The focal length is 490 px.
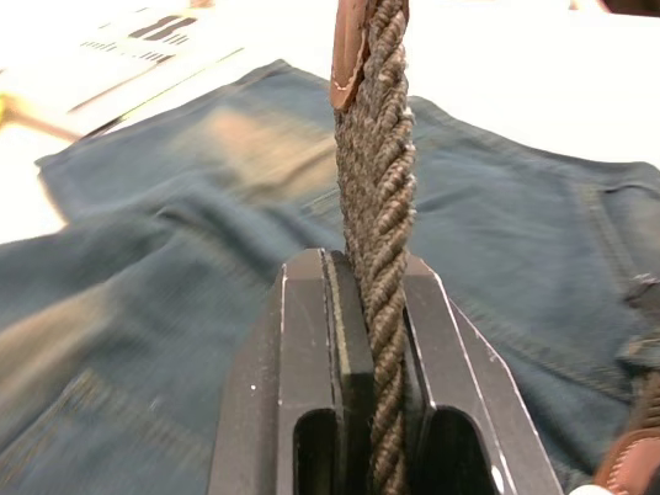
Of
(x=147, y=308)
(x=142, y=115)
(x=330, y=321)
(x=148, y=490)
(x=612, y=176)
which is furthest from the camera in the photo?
(x=142, y=115)

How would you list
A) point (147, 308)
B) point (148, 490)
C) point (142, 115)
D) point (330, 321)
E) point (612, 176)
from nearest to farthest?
point (330, 321) < point (148, 490) < point (147, 308) < point (612, 176) < point (142, 115)

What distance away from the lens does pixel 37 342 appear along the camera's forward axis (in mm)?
232

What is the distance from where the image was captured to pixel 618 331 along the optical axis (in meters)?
0.246

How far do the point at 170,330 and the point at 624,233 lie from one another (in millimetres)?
280

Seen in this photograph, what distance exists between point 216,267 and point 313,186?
0.370 feet

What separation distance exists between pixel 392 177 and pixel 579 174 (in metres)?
0.342

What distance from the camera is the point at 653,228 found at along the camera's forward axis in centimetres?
30.8

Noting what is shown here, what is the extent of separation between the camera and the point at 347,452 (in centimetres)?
6.0

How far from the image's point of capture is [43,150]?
0.450m

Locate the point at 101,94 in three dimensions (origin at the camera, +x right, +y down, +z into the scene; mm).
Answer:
(-229, -153, 479)

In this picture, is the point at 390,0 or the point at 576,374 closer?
the point at 390,0

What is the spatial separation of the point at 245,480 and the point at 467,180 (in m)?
0.342

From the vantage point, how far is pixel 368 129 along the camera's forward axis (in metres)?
0.073

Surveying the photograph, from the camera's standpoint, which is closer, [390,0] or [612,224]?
[390,0]

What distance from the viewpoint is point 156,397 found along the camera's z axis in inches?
8.97

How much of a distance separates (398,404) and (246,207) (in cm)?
28.8

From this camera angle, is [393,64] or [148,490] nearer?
[393,64]

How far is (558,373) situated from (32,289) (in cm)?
29.2

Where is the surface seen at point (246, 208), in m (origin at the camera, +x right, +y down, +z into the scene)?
(-0.058, -0.027, 0.333)

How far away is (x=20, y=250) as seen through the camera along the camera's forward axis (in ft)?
0.975

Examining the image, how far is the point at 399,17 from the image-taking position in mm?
69

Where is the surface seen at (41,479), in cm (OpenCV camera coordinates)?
(-12.0, 9.7, 19.3)
